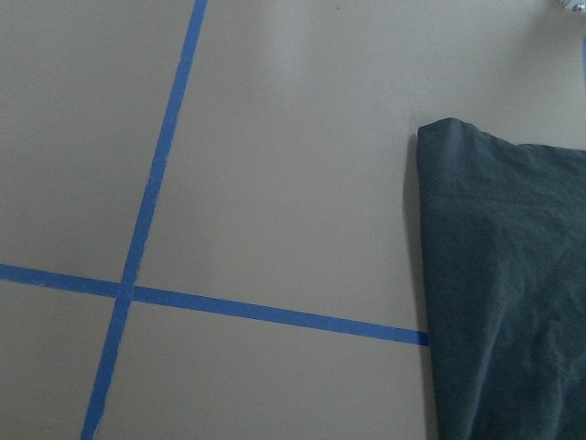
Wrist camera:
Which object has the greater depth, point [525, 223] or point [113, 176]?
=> point [525, 223]
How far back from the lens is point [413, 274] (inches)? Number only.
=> 13.1
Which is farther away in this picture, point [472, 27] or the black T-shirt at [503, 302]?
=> point [472, 27]
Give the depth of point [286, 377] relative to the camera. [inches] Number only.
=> 11.4
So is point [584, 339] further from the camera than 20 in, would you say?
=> nope
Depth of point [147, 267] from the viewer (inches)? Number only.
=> 11.4
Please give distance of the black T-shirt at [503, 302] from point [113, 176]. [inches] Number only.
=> 12.0
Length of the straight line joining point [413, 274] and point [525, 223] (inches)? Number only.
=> 4.3
